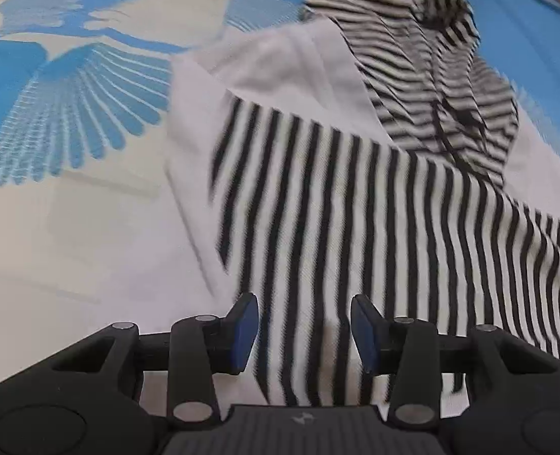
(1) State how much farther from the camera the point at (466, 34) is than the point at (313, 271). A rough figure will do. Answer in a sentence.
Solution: The point at (466, 34) is farther from the camera than the point at (313, 271) by 16 cm.
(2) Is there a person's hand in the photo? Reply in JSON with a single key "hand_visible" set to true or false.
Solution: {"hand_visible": false}
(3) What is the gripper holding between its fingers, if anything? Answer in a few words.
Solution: Nothing, it's open and empty.
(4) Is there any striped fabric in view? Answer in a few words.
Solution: Yes, there is.
